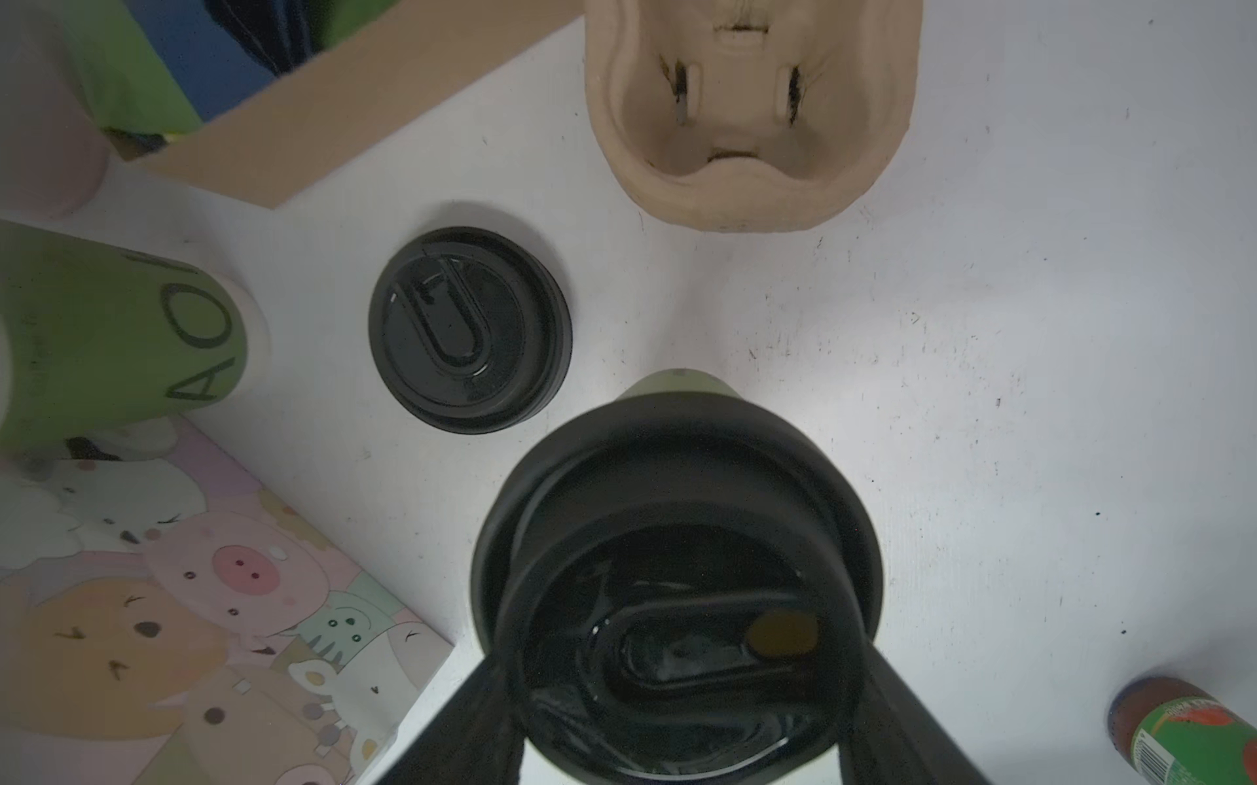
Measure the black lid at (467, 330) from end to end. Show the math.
True size ≈ 8.8 cm
Endpoints: (370, 330), (571, 330)
Apparent size = 571 - 370 = 201 px
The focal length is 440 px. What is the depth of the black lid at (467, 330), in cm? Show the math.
Distance from the camera = focal length · true size / apparent size = 440 · 8.8 / 201 = 19.3 cm
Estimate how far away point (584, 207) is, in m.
0.213
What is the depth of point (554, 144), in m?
0.210
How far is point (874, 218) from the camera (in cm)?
21.0
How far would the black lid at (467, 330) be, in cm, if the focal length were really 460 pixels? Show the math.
Distance from the camera = focal length · true size / apparent size = 460 · 8.8 / 201 = 20.1 cm
